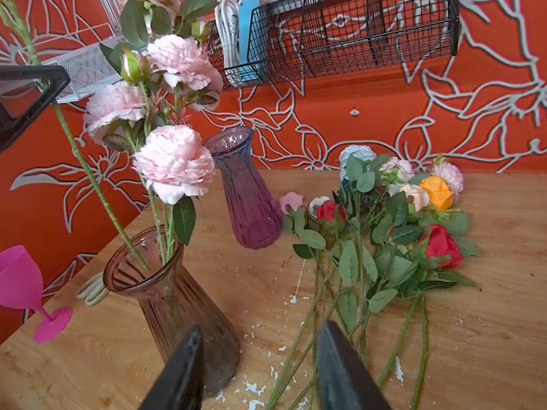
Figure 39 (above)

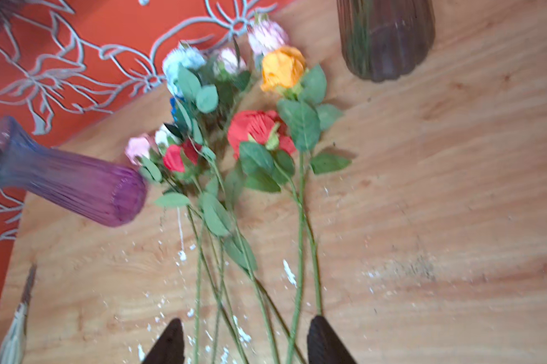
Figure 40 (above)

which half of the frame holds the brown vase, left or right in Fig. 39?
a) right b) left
b
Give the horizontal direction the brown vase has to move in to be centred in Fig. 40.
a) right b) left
b
